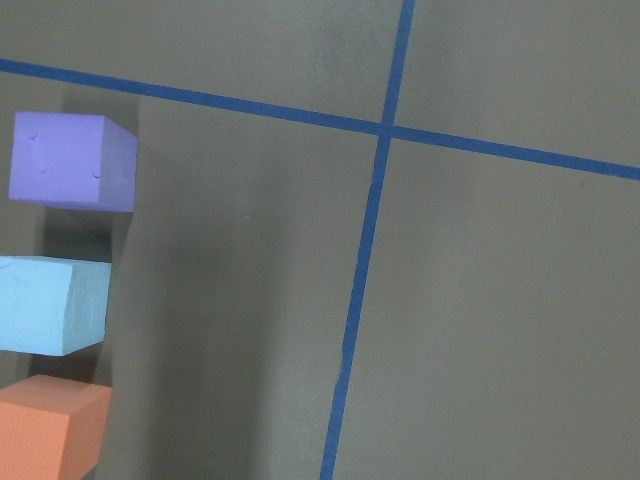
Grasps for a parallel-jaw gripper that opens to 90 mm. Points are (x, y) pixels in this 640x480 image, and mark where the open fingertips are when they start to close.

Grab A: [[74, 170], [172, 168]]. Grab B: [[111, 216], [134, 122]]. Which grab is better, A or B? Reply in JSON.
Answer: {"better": "B", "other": "finger_hits_object"}

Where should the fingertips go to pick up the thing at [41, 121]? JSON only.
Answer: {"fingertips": [[71, 223], [77, 106]]}

